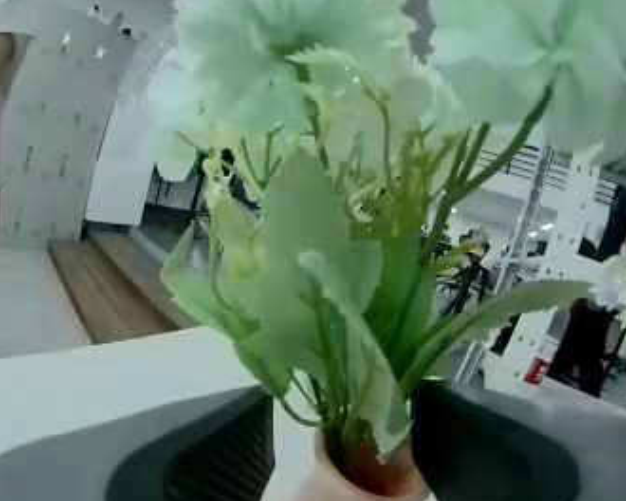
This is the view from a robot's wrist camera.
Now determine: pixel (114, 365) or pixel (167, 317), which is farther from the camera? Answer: Pixel (167, 317), I'd say.
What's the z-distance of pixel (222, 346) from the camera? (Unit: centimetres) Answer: That's 36 centimetres.
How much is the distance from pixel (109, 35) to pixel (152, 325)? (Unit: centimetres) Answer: Best guess: 228 centimetres.
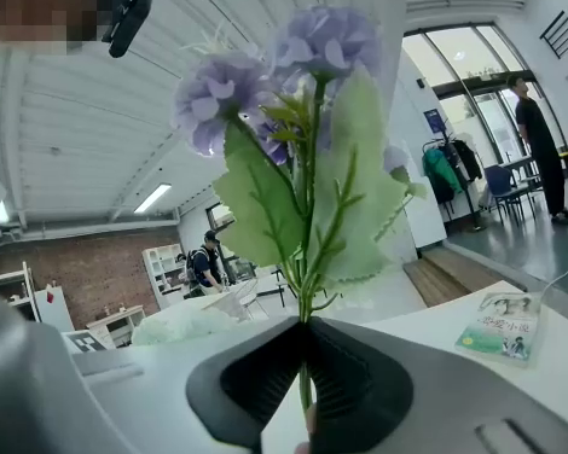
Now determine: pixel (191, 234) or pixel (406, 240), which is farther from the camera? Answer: Pixel (191, 234), I'd say.
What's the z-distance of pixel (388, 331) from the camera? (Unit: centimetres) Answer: That's 40 centimetres.
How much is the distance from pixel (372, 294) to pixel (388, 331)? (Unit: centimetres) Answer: Best guess: 207 centimetres.
